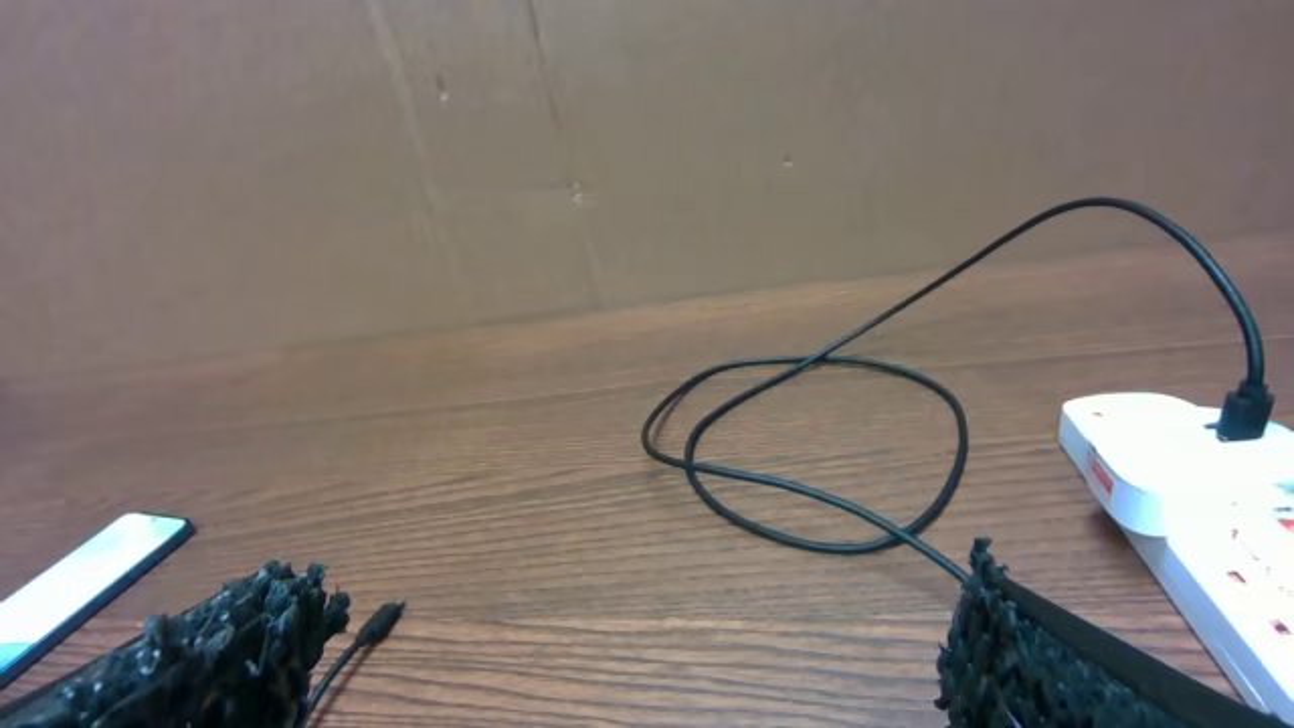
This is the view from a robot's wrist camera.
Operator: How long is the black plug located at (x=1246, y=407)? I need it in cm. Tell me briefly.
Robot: It measures roughly 2.4 centimeters.
